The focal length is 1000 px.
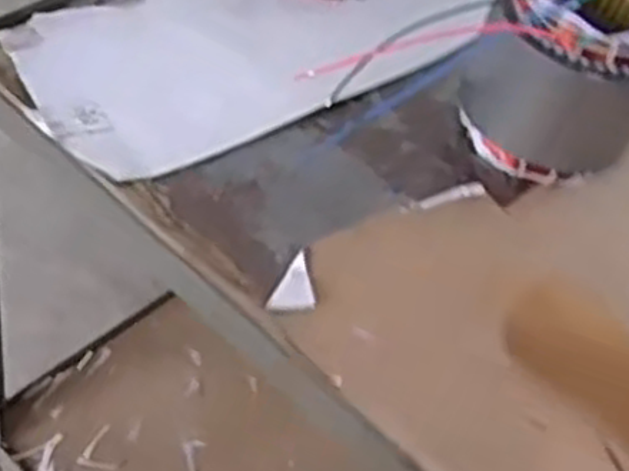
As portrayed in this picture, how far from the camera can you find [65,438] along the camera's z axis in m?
1.36

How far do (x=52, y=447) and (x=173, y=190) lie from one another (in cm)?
67.7

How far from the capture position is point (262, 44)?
0.95 m

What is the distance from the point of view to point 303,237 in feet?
2.63

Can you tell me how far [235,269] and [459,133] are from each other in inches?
11.05

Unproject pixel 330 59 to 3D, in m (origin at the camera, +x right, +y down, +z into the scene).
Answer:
(0.015, -0.165, 0.934)

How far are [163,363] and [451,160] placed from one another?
0.72 m

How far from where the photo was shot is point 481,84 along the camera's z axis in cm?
91.7

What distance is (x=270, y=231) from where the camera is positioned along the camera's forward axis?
79.3cm

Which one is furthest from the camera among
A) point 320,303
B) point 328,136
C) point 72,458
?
point 72,458

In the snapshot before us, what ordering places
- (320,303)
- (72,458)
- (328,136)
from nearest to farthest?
(320,303) → (328,136) → (72,458)

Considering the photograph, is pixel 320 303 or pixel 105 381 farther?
pixel 105 381

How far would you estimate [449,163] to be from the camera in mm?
897

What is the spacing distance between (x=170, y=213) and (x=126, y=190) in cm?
4.1

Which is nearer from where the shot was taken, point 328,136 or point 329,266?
point 329,266

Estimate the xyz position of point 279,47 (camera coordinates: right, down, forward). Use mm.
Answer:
(-33, -179, 948)

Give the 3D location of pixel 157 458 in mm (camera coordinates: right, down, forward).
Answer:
(-215, 307, 1367)

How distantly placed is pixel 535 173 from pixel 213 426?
0.69 metres

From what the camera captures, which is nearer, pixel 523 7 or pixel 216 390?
pixel 523 7

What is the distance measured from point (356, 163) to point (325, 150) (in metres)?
0.03

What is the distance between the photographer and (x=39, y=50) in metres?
0.88

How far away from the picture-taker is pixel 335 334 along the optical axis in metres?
0.74

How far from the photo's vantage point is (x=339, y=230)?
816mm
